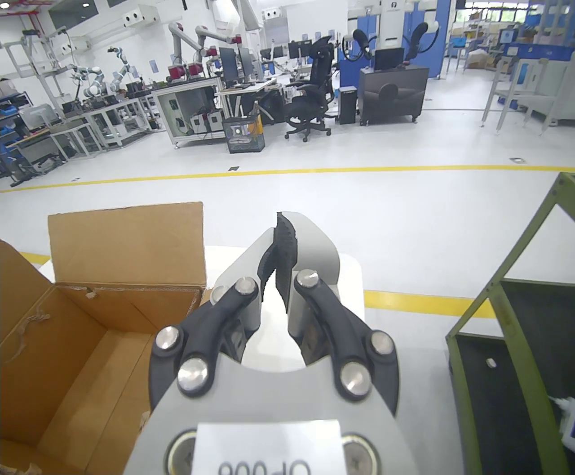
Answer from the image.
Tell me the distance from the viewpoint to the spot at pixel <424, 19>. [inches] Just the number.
95.1
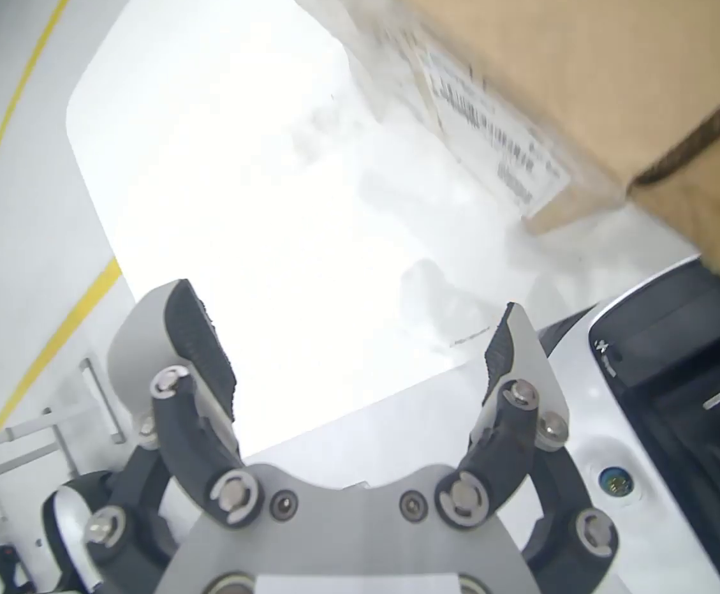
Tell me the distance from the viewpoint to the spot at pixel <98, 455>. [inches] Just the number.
61.6
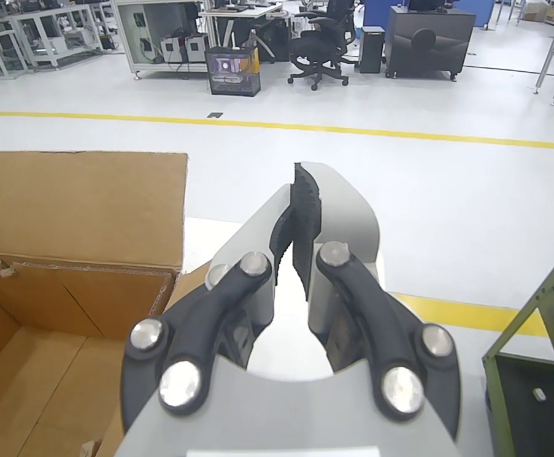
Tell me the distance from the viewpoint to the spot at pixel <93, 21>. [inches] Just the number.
164.5
